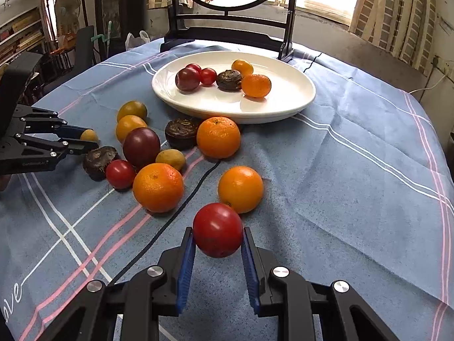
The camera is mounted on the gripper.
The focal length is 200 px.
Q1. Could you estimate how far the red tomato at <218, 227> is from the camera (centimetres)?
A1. 10.5 cm.

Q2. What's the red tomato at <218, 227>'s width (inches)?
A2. 1.1 in.

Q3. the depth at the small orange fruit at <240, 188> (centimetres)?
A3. 15.5 cm.

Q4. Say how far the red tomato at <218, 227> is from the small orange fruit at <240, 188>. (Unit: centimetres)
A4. 5.6 cm.

